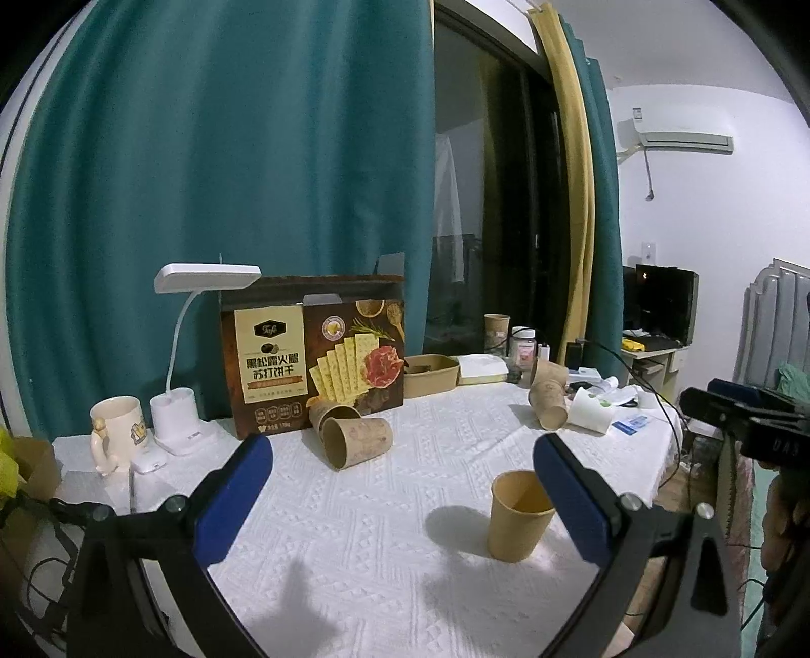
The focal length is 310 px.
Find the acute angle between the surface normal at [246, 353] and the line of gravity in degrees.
88°
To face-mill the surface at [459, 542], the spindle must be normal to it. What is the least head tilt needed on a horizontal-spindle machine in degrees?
90°
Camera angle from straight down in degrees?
79°
